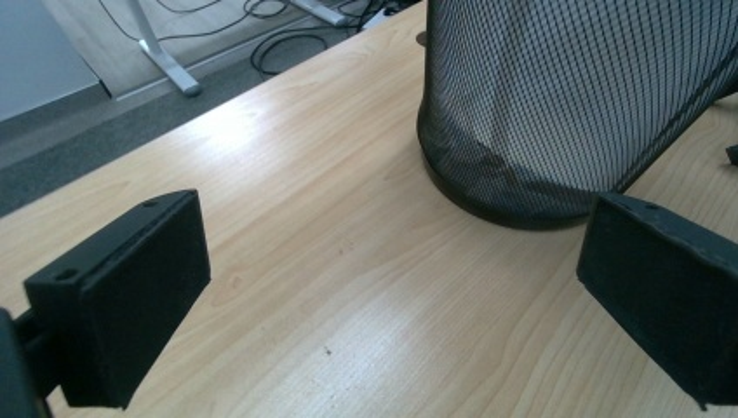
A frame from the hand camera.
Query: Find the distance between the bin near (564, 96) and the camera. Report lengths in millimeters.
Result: I'd say 213 mm.
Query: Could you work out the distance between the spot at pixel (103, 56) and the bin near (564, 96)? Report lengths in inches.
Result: Straight line: 78.5 in.
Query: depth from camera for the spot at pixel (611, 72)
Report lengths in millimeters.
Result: Estimated at 199 mm.
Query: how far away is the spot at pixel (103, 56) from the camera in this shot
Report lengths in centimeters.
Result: Estimated at 163.0 cm.
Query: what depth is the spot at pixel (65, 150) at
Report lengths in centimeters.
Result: Approximately 128.4 cm.
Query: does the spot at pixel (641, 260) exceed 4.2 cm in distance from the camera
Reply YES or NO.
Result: YES
